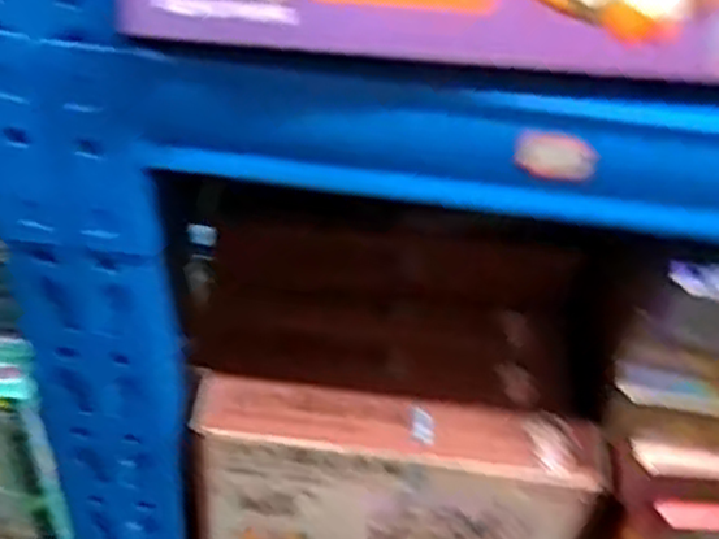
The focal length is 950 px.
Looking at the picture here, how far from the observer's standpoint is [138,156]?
439mm

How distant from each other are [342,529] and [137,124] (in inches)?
13.15

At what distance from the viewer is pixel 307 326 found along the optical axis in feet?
2.109

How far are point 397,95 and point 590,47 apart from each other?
3.21 inches

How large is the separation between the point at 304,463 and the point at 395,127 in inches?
9.88

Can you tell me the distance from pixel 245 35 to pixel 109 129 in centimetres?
8.9

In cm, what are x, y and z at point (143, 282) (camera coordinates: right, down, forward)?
(-11.4, 0.7, 50.2)

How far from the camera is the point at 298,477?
59.9 cm

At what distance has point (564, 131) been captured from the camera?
41.0 centimetres

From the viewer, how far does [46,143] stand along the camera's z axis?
441 millimetres

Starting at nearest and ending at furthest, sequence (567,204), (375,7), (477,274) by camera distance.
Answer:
(375,7) < (567,204) < (477,274)

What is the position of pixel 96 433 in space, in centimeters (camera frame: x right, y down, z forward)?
(-16.5, 10.3, 59.4)

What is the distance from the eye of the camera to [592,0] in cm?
37.9

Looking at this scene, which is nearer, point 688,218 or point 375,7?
point 375,7

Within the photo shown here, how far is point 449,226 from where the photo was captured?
0.632 metres

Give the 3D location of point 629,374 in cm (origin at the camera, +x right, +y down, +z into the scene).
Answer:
(14.8, 5.8, 51.5)

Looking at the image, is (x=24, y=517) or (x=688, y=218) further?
(x=24, y=517)

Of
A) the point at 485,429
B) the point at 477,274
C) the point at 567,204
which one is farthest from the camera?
the point at 477,274

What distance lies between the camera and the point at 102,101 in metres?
0.421

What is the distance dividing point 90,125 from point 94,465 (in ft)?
0.892

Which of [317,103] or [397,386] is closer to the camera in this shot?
[317,103]

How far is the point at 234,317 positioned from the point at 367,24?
29.7 cm

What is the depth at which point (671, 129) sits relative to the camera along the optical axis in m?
0.408
